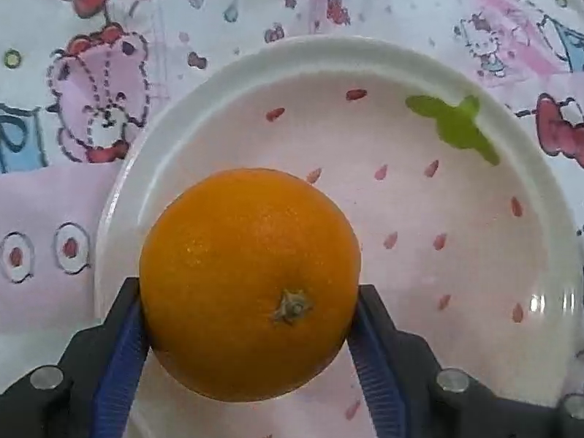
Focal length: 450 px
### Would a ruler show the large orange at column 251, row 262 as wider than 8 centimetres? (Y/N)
N

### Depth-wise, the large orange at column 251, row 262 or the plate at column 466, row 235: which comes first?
The large orange

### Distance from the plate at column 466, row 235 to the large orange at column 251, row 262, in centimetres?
13 centimetres

